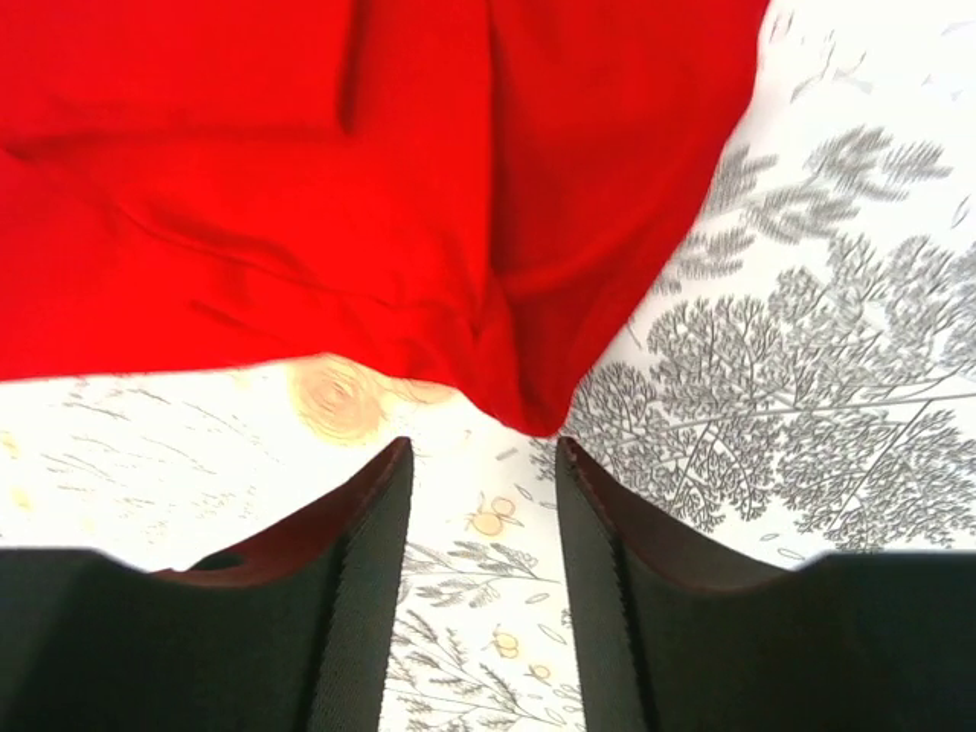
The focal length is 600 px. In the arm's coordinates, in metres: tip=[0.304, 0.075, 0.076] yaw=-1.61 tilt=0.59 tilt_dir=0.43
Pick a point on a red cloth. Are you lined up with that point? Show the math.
Red cloth: at (443, 191)
Spot straight below the gripper: (528, 382)
Gap right in the picture ≈ -0.030 m
Gap up in the picture ≈ 0.058 m
Picture right, in the arm's axes = (cos(yaw), sin(yaw)) = (cos(-1.61), sin(-1.61)) = (-0.039, -0.999)
Picture up, in the arm's axes = (-sin(yaw), cos(yaw)) = (0.999, -0.039)
Move = gap right * picture right + gap up * picture up = -0.030 * (-0.039, -0.999) + 0.058 * (0.999, -0.039) = (0.059, 0.028) m
Target = tip + move = (0.304, 0.075) + (0.059, 0.028) = (0.363, 0.103) m
Length of the move = sqrt(0.059^2 + 0.028^2) = 0.065 m
Lined up (within 0.02 m)? 0.065 >= 0.02, so no
